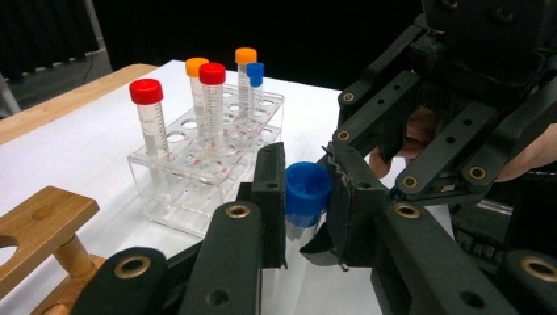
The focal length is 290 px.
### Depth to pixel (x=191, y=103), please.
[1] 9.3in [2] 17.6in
[2]

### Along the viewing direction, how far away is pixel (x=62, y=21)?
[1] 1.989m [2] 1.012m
[1]

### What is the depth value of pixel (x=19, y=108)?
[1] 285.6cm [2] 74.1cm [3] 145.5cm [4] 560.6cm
[3]

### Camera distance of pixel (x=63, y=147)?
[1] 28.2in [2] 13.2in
[2]

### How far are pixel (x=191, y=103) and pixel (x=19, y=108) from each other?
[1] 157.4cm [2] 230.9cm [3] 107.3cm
[1]

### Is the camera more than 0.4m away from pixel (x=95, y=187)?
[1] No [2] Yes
[1]

